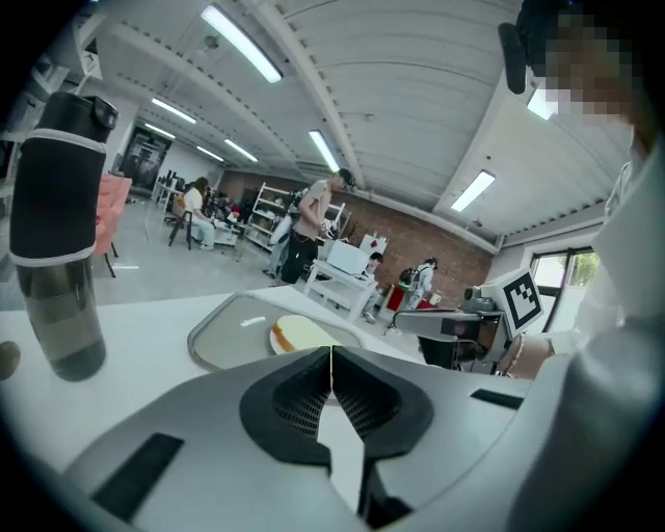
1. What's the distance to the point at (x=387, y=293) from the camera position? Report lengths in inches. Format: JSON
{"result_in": 148.9}
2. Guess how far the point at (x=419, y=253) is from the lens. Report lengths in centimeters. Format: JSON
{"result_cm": 353.8}
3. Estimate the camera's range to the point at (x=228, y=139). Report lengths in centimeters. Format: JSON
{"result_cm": 310.8}
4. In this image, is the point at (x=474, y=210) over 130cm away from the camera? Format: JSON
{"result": true}
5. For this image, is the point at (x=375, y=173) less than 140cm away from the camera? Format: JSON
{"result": false}
